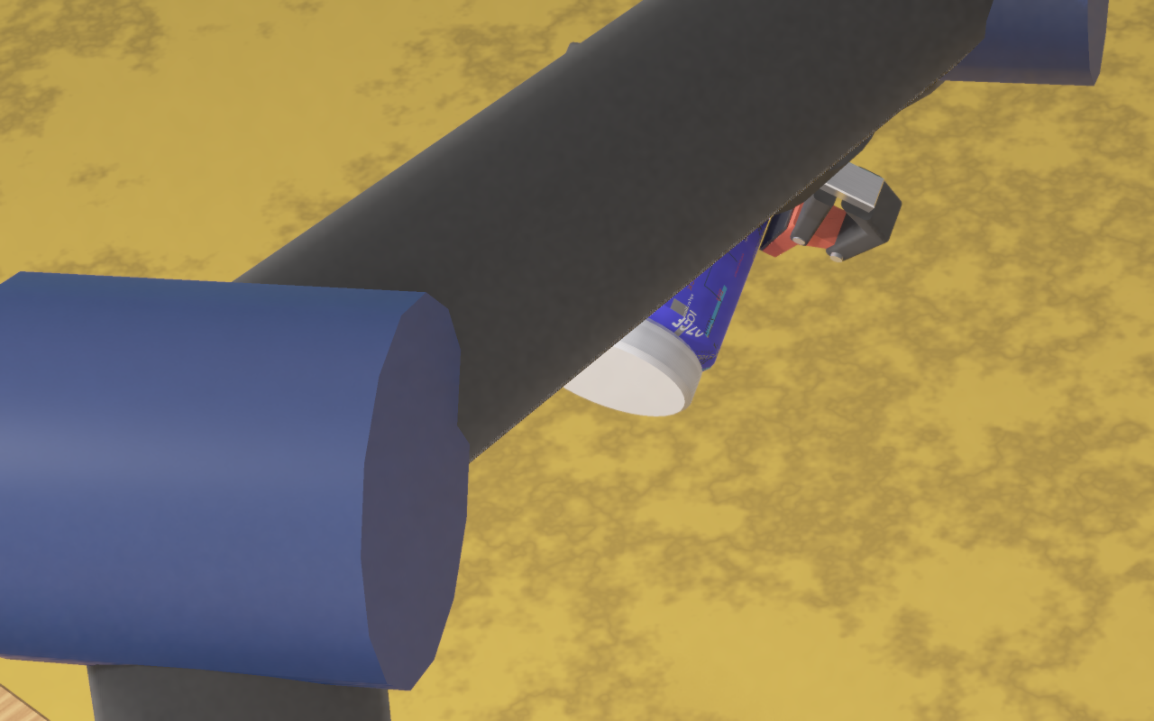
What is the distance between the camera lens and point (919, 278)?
8.615ft

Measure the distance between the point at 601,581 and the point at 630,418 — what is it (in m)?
0.17

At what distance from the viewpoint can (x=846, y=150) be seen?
3.031ft

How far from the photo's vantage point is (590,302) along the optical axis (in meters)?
0.81

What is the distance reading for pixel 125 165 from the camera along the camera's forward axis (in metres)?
2.85

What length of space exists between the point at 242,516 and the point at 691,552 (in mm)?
1724

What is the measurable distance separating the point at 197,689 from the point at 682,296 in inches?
19.12

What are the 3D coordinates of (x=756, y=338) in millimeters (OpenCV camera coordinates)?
(136, -17, 2592)

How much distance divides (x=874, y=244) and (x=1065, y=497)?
4.110ft

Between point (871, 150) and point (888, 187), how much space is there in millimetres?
1565

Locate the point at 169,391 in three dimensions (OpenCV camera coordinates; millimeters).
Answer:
(-85, 6, 718)

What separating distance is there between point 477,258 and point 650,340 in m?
0.41

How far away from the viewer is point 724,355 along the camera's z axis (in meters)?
2.58

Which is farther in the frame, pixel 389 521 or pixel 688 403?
pixel 688 403

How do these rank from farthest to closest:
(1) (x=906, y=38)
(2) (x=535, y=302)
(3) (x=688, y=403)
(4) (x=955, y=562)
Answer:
(4) (x=955, y=562), (3) (x=688, y=403), (1) (x=906, y=38), (2) (x=535, y=302)

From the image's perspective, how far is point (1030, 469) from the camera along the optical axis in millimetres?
2452

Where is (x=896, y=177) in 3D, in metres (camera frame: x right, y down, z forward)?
(0.253, -0.145, 2.723)

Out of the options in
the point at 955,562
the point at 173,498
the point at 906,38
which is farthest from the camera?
the point at 955,562

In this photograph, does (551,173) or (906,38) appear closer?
(551,173)

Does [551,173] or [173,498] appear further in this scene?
[551,173]

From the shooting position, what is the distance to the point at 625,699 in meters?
2.32

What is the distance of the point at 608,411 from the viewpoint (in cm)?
254.7

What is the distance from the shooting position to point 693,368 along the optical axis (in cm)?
121.2
